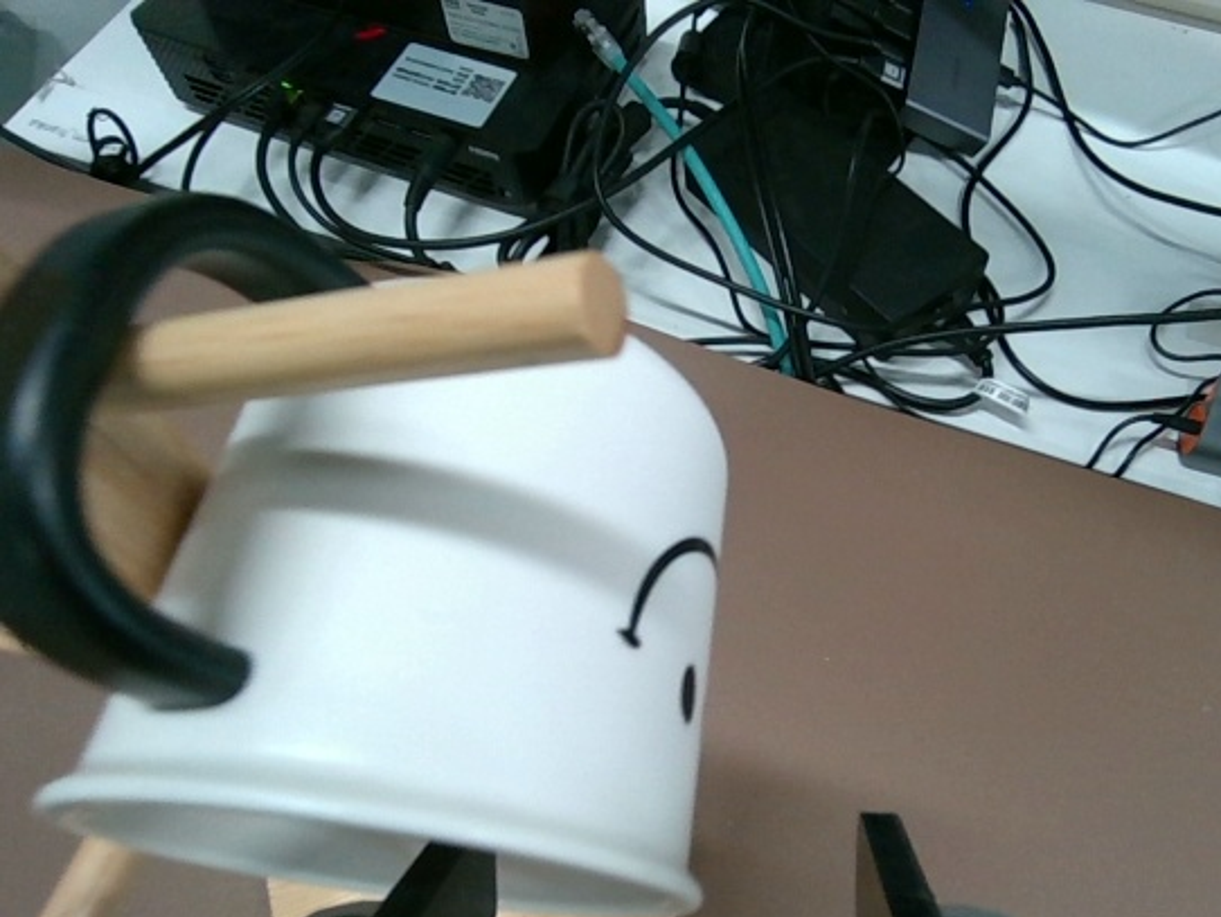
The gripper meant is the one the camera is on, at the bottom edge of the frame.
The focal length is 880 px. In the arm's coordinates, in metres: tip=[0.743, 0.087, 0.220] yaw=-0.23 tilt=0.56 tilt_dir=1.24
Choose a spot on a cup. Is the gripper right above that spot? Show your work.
Cup: pixel (429, 607)
Going straight down, the gripper lands at: (673, 880)
Offset right in the picture ≈ -0.031 m
Offset up in the picture ≈ 0.024 m
Picture right, in the arm's axes = (cos(yaw), sin(yaw)) = (cos(-0.23), sin(-0.23)) = (0.974, -0.228)
Picture up, in the arm's axes = (-sin(yaw), cos(yaw)) = (0.228, 0.974)
Move = offset right × picture right + offset up × picture up = -0.031 × (0.974, -0.228) + 0.024 × (0.228, 0.974) = (-0.025, 0.030) m
New position = tip + move = (0.743, 0.087) + (-0.025, 0.030) = (0.718, 0.117) m
Length of the move = √((-0.025)² + 0.030²) = 0.039 m
Lined up (within 0.02 m)? 0.039 ≥ 0.02, so no
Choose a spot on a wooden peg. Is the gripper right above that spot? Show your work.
Wooden peg: pixel (381, 330)
Going straight down, the gripper lands at: (673, 880)
Offset right in the picture ≈ -0.028 m
Offset up in the picture ≈ 0.037 m
Picture right, in the arm's axes = (cos(yaw), sin(yaw)) = (cos(-0.23), sin(-0.23)) = (0.974, -0.228)
Picture up, in the arm's axes = (-sin(yaw), cos(yaw)) = (0.228, 0.974)
Move = offset right × picture right + offset up × picture up = -0.028 × (0.974, -0.228) + 0.037 × (0.228, 0.974) = (-0.019, 0.042) m
New position = tip + move = (0.743, 0.087) + (-0.019, 0.042) = (0.724, 0.129) m
Length of the move = √((-0.019)² + 0.042²) = 0.046 m
Lined up (within 0.02 m)? 0.046 ≥ 0.02, so no
